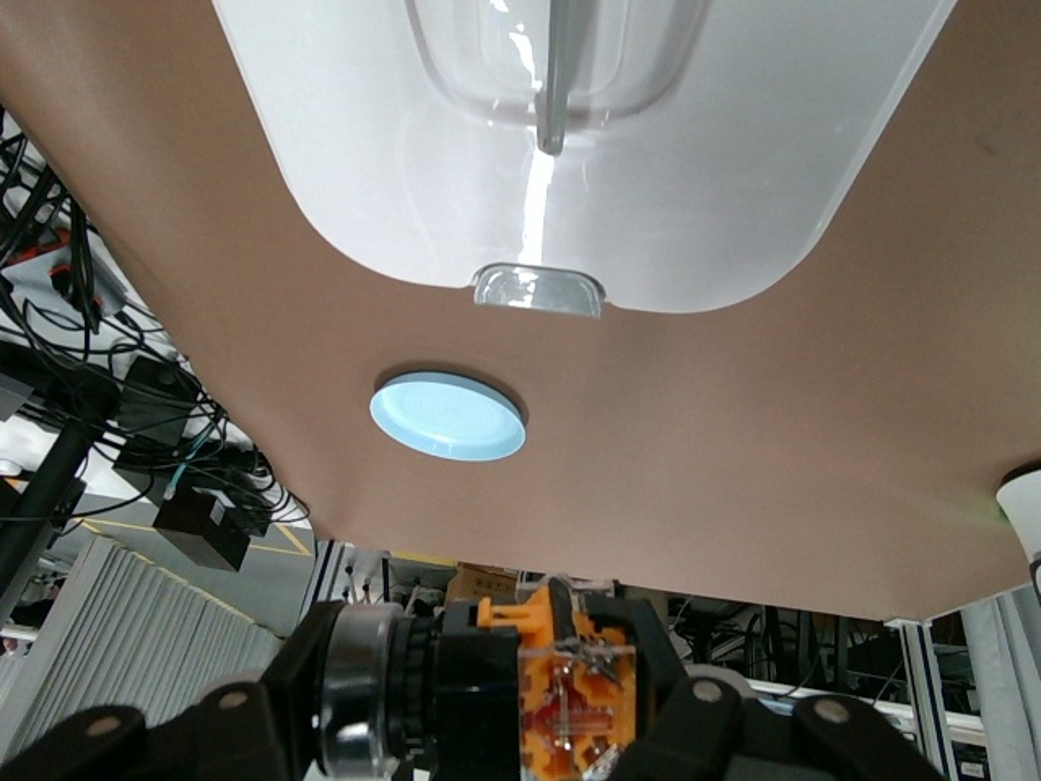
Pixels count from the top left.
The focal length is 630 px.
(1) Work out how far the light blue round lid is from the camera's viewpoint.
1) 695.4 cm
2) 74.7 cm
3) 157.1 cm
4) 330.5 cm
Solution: 2)
